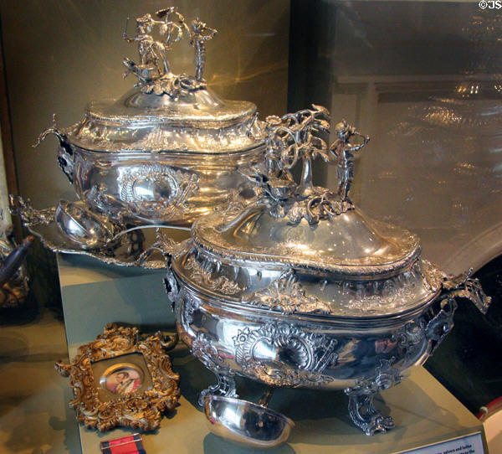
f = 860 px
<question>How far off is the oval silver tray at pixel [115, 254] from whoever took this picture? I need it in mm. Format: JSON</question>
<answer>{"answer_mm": 1254}</answer>
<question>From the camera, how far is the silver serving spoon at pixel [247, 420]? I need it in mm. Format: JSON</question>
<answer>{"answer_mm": 913}</answer>
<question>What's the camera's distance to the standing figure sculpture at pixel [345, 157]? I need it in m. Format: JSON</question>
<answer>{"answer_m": 0.943}</answer>
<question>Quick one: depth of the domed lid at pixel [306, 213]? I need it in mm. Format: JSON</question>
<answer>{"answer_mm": 935}</answer>
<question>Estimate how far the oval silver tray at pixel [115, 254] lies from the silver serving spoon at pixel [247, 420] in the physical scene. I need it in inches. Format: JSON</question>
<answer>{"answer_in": 16.8}</answer>
